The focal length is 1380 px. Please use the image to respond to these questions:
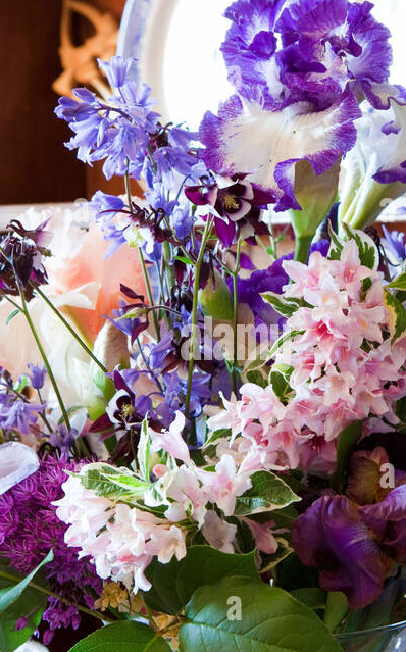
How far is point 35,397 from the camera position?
0.75m

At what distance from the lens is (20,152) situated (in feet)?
5.22

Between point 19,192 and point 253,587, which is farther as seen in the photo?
point 19,192

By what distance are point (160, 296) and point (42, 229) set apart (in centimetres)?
7

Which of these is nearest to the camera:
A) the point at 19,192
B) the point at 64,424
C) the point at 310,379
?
the point at 310,379

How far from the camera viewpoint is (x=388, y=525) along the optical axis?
63 centimetres

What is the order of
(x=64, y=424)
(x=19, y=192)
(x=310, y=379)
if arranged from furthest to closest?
(x=19, y=192) > (x=64, y=424) > (x=310, y=379)

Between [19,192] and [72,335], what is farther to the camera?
[19,192]

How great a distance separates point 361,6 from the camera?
621 mm

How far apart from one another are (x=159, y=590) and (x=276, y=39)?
26cm

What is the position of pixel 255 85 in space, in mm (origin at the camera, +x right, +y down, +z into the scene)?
(24, -108, 626)

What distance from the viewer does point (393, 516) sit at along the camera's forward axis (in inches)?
24.6

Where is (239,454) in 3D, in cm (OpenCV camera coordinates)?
(2, 6, 62)

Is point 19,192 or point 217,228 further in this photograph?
point 19,192

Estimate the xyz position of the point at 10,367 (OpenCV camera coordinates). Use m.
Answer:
(-0.10, 0.02, 0.75)

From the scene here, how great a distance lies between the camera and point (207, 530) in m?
0.63

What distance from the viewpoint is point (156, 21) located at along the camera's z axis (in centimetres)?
151

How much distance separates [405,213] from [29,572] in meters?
0.54

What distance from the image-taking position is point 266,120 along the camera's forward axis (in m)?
0.63

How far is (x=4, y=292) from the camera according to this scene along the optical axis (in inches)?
25.7

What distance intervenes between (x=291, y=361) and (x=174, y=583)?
12 cm

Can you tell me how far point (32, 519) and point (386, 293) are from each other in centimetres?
20

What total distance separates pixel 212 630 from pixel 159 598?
0.03 m
